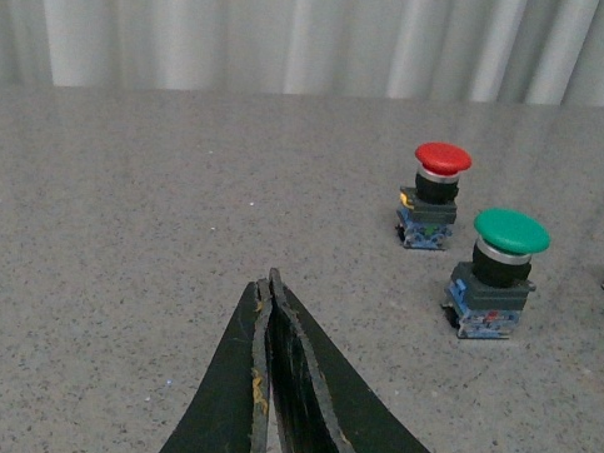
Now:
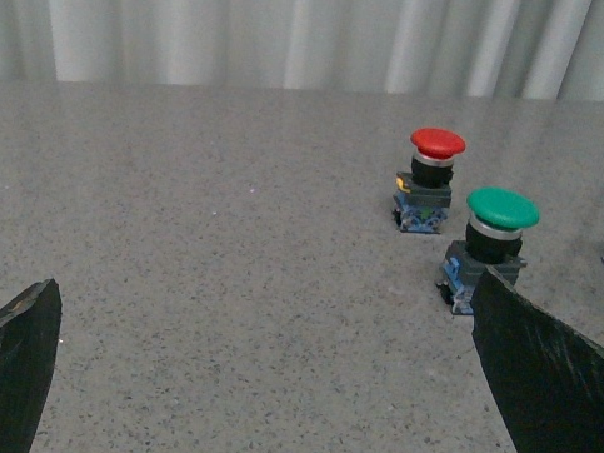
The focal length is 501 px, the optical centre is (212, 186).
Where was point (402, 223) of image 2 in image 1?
[405, 239]
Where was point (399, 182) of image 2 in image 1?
[403, 197]
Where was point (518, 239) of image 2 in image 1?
[527, 263]
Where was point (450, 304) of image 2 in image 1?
[456, 328]
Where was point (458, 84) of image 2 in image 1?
[461, 89]
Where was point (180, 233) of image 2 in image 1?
[178, 250]
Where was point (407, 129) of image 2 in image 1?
[409, 137]
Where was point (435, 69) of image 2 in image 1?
[438, 73]
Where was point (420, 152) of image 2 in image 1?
[425, 167]
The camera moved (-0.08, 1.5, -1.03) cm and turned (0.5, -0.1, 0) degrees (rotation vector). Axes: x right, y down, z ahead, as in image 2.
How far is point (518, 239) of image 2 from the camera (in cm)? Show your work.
Match in image 1: (527, 263)
Lens distortion: small
Without the rotation = (527, 263) rotated by (-0.5, 0.1, 0) degrees = (529, 268)
Disparity in y = 268 - 239 = 29 px
Pixels from centre = 268 - 186 = 82 px
Depth = (focal length · move down - pixels from centre · move ahead) / disparity = (501 · 1.5 - 82 · (-1.03)) / 29 = (751.5 - (-84.46)) / 29 = 835.96 / 29 = 28.8 cm
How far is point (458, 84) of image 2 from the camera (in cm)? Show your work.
Match in image 1: (461, 89)
Lens distortion: small
Without the rotation = (461, 89) rotated by (-0.5, 0.1, 0) degrees = (462, 93)
Disparity in y = 93 - 84 = 9 px, too small to triangulate
Estimated depth ≈ 70.8 cm
